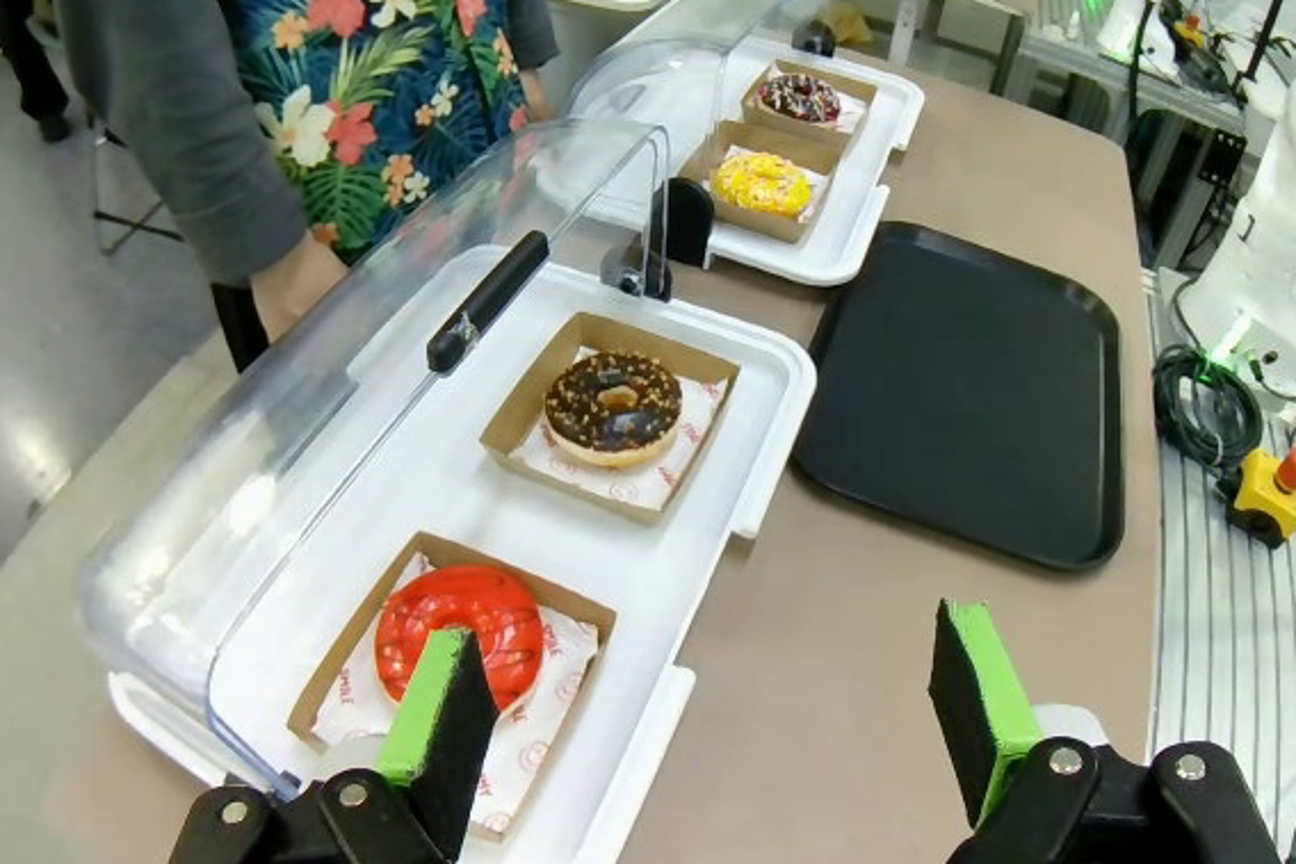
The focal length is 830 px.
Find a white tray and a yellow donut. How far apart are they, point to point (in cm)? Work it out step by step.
White tray: at (829, 256), depth: about 71.9 cm
Yellow donut: at (751, 181), depth: about 74.3 cm
Offset across the image: about 9.9 cm
Depth offset = 74.3 - 71.9 = 2.4 cm
Distance = sqrt(offset across the image^2 + depth offset^2) = sqrt(9.9^2 + 2.4^2) = 10.2 cm
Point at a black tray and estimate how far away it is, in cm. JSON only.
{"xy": [966, 409], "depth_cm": 61.9}
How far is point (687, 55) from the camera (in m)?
0.68
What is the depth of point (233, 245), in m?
0.51
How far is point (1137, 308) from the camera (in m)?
0.72
